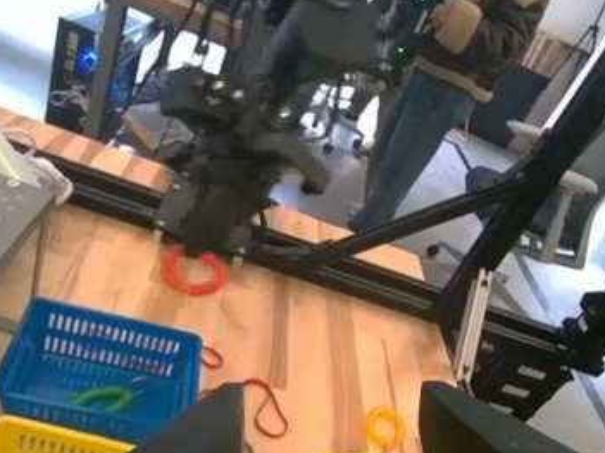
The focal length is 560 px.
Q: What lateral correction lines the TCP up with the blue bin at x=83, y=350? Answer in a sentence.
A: To line the gripper up with the blue bin, it needs to move 19.8 centimetres to the left.
